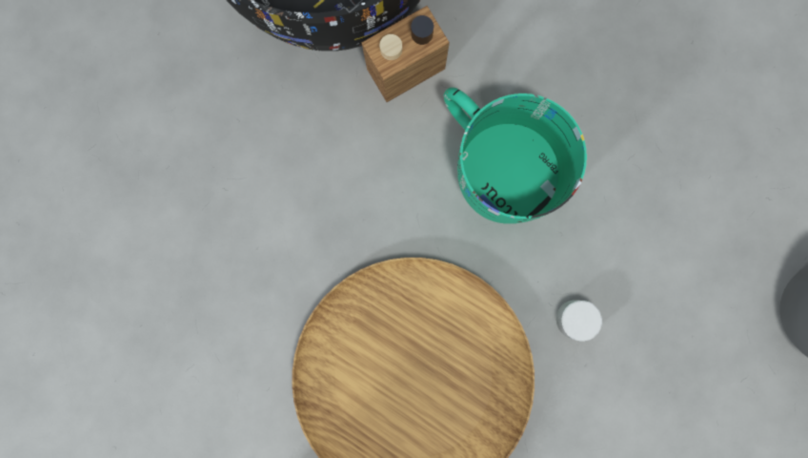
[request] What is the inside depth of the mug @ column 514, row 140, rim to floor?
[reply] Around 81 millimetres
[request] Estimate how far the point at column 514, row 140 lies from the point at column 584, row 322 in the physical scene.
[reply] Around 167 millimetres
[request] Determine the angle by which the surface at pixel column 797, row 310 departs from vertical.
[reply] Around 5 deg
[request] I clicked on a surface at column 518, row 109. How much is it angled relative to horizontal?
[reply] Around 88 deg
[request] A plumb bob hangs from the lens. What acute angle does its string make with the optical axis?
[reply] Around 5 deg
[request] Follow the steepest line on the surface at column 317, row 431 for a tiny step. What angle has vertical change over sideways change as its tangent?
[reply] Around 26 deg
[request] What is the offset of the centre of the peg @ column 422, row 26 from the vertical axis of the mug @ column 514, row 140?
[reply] Around 126 millimetres
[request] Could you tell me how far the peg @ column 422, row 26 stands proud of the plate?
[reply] Around 17 millimetres
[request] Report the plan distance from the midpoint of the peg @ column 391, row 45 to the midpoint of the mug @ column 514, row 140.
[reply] Around 134 millimetres
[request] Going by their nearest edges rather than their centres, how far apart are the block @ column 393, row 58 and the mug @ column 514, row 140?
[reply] Around 27 millimetres
